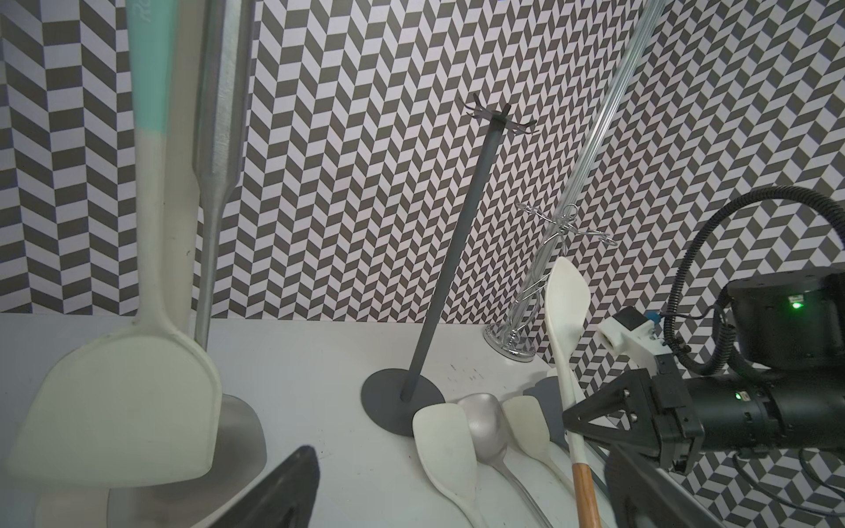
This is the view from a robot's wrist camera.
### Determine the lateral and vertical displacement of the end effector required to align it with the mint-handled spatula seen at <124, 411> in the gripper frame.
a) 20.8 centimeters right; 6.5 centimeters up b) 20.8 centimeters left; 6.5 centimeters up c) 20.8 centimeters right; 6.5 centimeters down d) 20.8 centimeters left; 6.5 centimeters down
d)

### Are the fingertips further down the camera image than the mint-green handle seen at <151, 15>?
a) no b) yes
b)

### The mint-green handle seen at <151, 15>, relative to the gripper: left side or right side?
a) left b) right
a)

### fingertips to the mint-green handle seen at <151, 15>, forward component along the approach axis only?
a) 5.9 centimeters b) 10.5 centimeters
b)

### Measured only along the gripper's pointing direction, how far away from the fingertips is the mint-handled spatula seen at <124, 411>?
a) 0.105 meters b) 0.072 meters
b)

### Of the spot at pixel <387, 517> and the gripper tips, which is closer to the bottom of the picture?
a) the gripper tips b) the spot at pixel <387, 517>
b)

